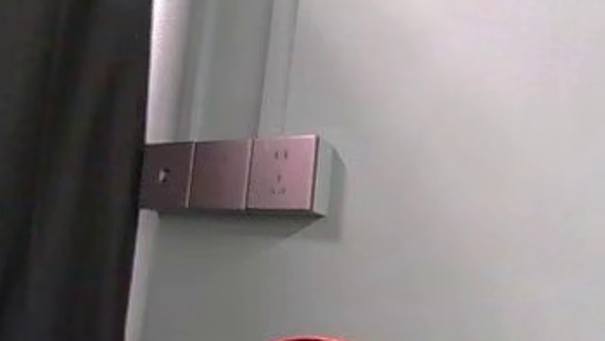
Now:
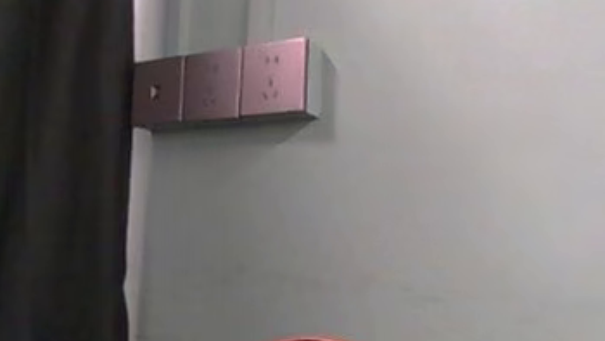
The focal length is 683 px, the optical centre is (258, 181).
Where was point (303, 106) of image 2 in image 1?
[310, 204]
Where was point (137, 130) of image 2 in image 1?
[143, 212]
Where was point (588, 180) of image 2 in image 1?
[597, 309]
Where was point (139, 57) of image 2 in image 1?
[150, 140]
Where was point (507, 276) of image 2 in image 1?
out of view
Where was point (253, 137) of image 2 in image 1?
[258, 229]
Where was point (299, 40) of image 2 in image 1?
[310, 137]
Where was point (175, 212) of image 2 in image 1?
[176, 297]
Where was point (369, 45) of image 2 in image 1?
[379, 148]
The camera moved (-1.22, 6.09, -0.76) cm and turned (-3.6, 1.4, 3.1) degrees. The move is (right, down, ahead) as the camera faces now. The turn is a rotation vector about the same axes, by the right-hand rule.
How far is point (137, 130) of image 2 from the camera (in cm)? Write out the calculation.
In image 1: (143, 212)
Lens distortion: small
Corrected for the turn = (143, 212) rotated by (3.6, -1.4, -3.1) degrees = (127, 176)
Parallax in y = 176 - 130 = 46 px
Pixels from centre = 176 - 181 = -5 px
Depth = (focal length * move down - pixels from centre * move ahead) / parallax = (683 * 6.09 - (-5) * (-0.76)) / 46 = (4159.47 - 3.8) / 46 = 4155.67 / 46 = 90.3 cm
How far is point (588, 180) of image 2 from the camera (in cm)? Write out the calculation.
In image 1: (597, 309)
Lens distortion: small
Corrected for the turn = (597, 309) rotated by (3.6, -1.4, -3.1) degrees = (579, 246)
Parallax in y = 246 - 180 = 66 px
Pixels from centre = 246 - 181 = 65 px
Depth = (focal length * move down - pixels from centre * move ahead) / parallax = (683 * 6.09 - 65 * (-0.76)) / 66 = (4159.47 - (-49.4)) / 66 = 4208.87 / 66 = 63.8 cm
